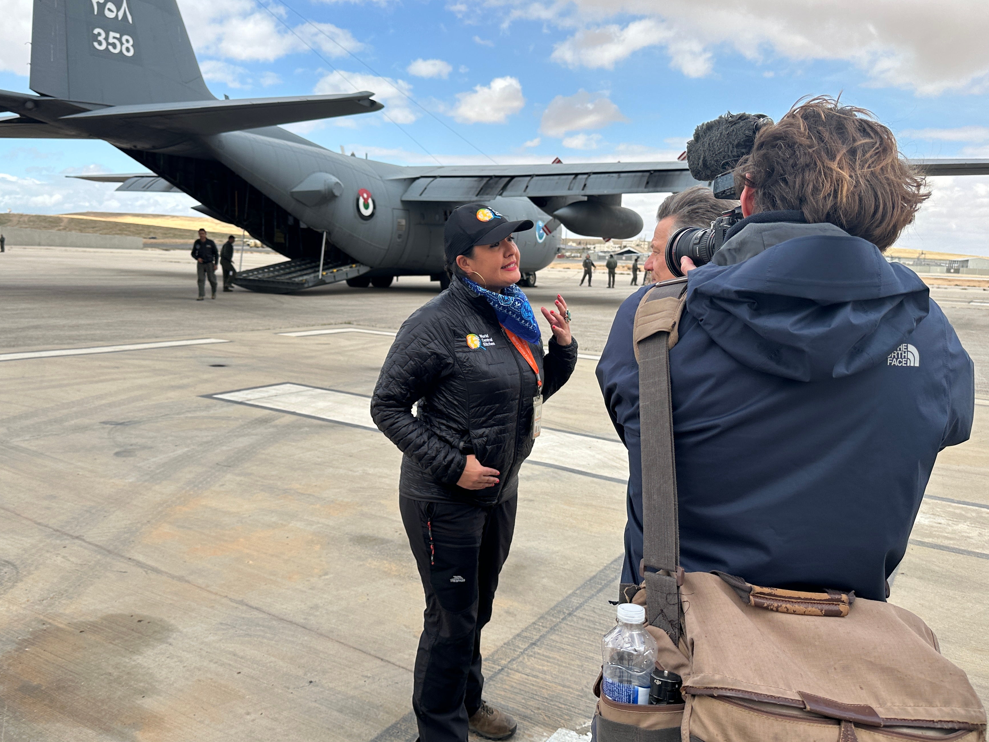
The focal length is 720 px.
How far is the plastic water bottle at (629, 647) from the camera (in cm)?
132.0
